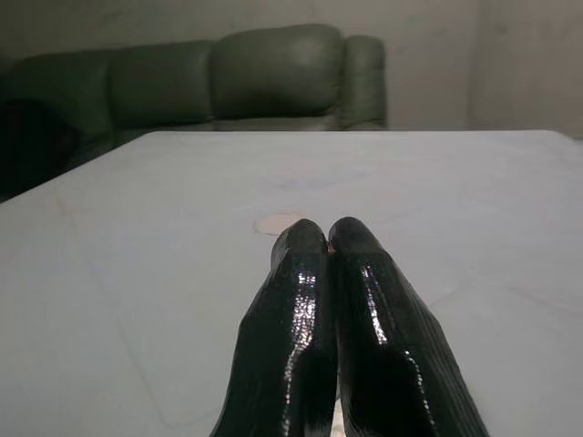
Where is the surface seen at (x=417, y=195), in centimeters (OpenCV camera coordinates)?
(13.5, -2.0, 39.3)

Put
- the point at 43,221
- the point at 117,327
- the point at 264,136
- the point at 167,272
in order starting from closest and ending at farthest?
1. the point at 117,327
2. the point at 167,272
3. the point at 43,221
4. the point at 264,136

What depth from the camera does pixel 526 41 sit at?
1.023m

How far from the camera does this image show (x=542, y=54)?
930 mm

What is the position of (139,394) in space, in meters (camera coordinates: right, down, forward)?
(-0.075, 0.090, 0.184)

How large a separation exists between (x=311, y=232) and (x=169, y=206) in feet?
1.142

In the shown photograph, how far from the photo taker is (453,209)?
354 millimetres

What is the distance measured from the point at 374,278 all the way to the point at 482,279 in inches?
8.56

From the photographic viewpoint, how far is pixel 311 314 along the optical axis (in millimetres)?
62

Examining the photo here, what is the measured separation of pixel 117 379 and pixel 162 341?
0.030 m

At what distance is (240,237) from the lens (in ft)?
1.080

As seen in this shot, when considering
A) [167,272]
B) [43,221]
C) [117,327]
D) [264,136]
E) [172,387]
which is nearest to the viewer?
[172,387]

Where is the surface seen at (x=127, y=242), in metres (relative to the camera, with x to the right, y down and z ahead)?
(-0.147, 0.026, 0.334)

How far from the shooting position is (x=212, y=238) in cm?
32.9

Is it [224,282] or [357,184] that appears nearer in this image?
[224,282]

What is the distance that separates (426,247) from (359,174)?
0.636 feet

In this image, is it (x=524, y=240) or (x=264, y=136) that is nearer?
(x=524, y=240)

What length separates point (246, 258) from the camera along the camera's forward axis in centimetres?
29.6

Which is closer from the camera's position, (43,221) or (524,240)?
(524,240)

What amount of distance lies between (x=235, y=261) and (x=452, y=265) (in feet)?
0.533

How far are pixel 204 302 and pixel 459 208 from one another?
10.05 inches

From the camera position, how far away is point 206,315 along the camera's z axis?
235 mm

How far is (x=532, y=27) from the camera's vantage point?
3.228 ft
